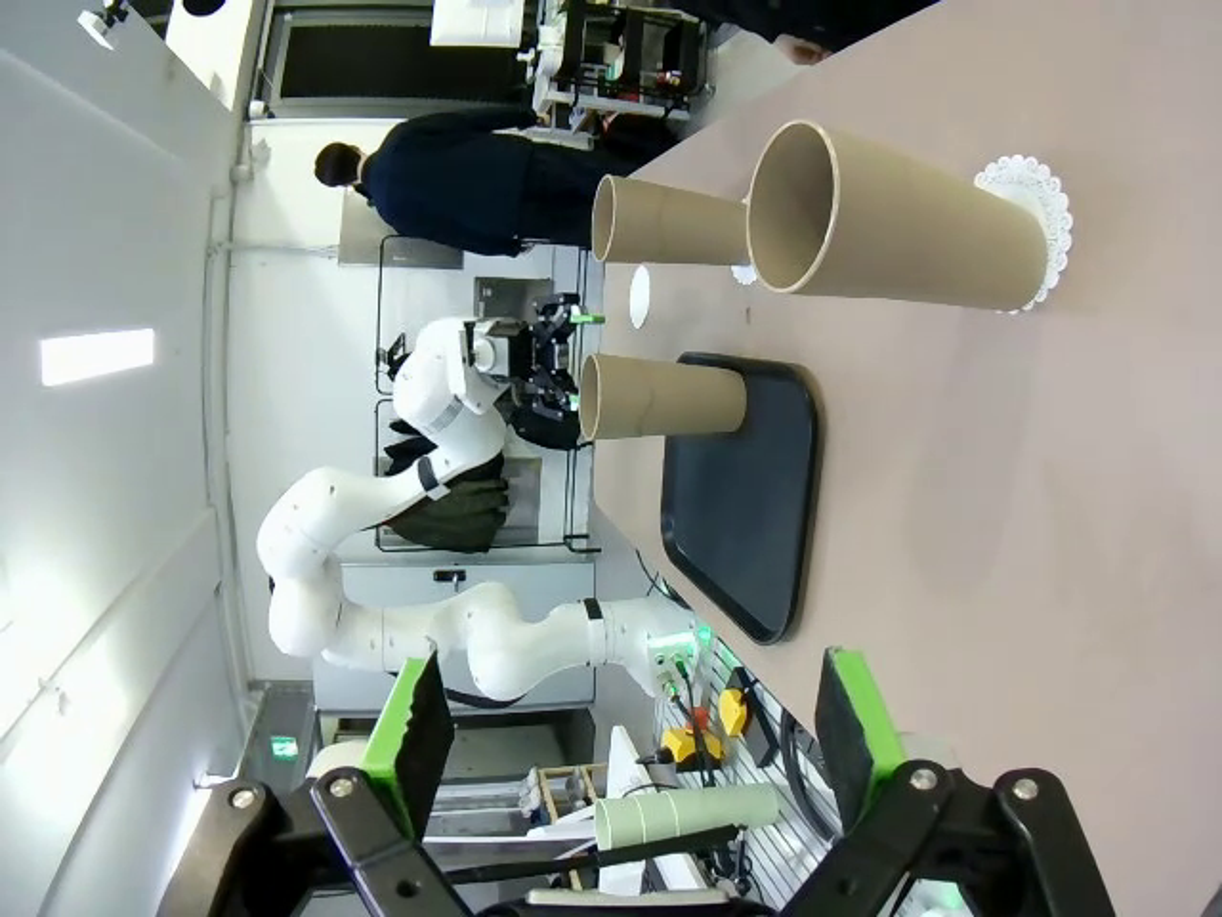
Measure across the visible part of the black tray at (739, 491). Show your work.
Physical size ≈ 26.4 cm
Edges: (723, 611), (754, 362)
Apparent size = √((754 − 723)² + (611 − 362)²) = 251 px
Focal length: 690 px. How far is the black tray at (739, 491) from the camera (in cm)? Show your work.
Depth = focal length × physical size ÷ apparent size = 690 × 26.4 ÷ 251 = 72.6 cm
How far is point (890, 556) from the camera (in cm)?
47.2
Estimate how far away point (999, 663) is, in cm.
36.0
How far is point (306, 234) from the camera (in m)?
3.839
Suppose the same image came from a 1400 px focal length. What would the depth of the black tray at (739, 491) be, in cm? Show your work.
Depth = focal length × physical size ÷ apparent size = 1400 × 26.4 ÷ 251 = 147.3 cm
